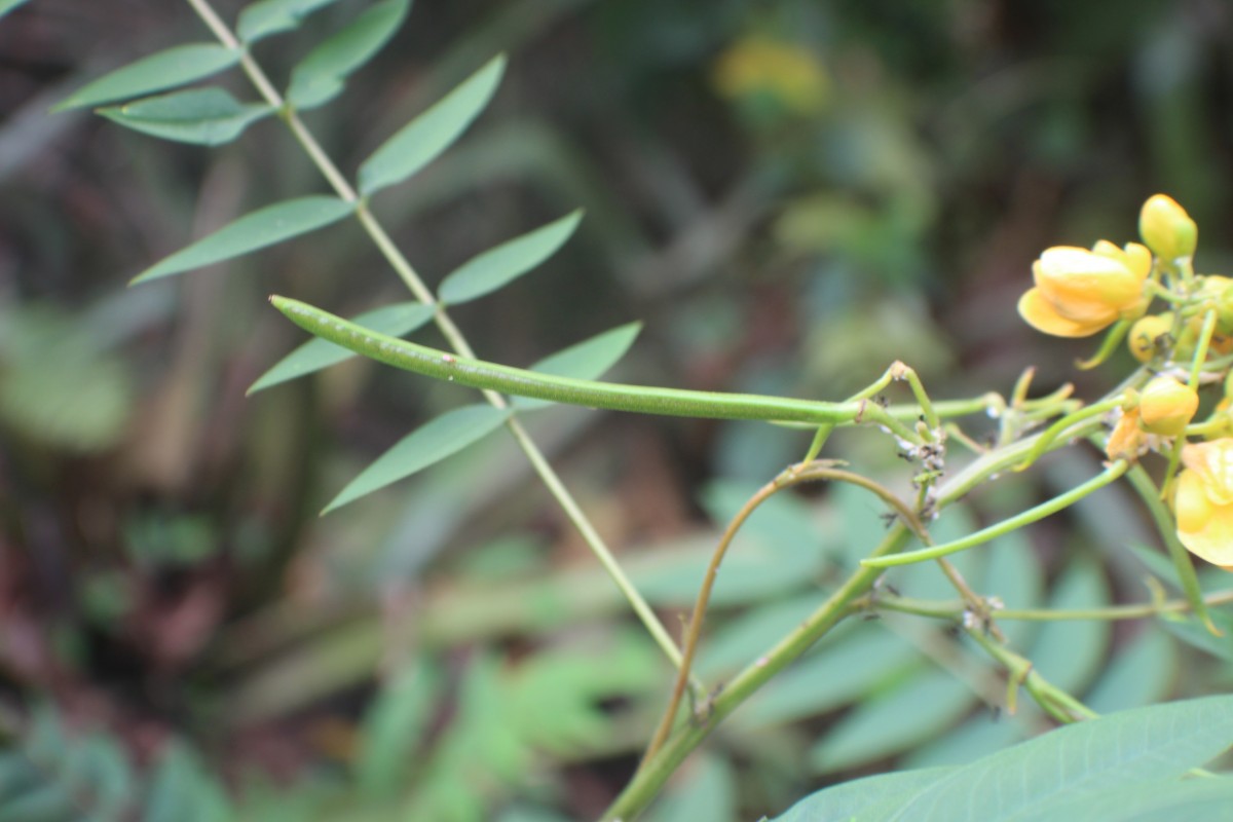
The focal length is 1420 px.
Are the camera and the yellow flower at (1085, 289) more than 300 millimetres apart? no
Are the camera and the green leaflet at (253, 234) more than 300 millimetres apart? no
Are the camera and the long slender pod at (566, 384) more than 300 millimetres apart? no
Are the camera and the point at (1113, 260) more than 500 millimetres apart? no
Are the camera and the point at (159, 121) more than 400 millimetres apart? no
Are the camera and the point at (1088, 291) more than 500 millimetres apart? no
Tell me the distance from the camera to the point at (1215, 523). Report lengths in mm. roughly 201 millimetres
